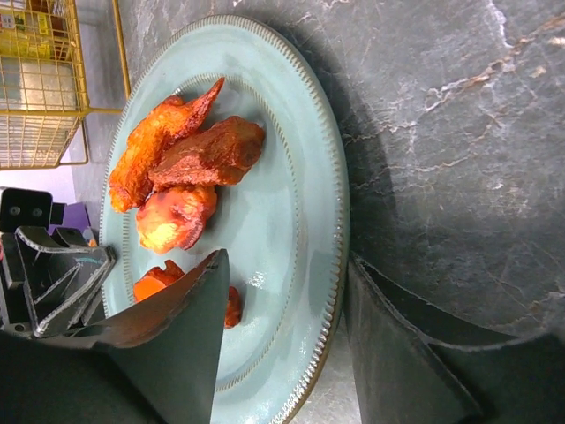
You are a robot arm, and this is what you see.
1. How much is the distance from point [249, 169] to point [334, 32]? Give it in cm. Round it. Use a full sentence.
The vector from point [249, 169] to point [334, 32] has a length of 7 centimetres.
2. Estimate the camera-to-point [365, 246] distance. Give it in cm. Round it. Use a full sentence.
Seen from the camera, point [365, 246] lies at a depth of 15 centimetres.
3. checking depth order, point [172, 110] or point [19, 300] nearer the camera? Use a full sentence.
When point [172, 110] and point [19, 300] are compared by distance to the camera, the closer is point [172, 110].
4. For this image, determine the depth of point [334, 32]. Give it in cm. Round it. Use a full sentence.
The depth of point [334, 32] is 14 centimetres.
